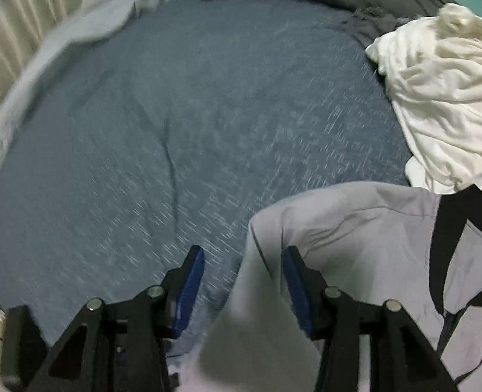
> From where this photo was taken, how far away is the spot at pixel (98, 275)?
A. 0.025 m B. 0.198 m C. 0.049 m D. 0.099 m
B
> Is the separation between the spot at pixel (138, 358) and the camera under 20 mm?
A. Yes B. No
B
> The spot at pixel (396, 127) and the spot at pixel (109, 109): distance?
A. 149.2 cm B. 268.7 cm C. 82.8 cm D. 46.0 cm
D
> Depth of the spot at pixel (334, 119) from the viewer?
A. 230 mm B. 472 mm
A
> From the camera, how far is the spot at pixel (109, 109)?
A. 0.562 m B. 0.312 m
B
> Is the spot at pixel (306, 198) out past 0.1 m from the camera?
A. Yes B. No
A
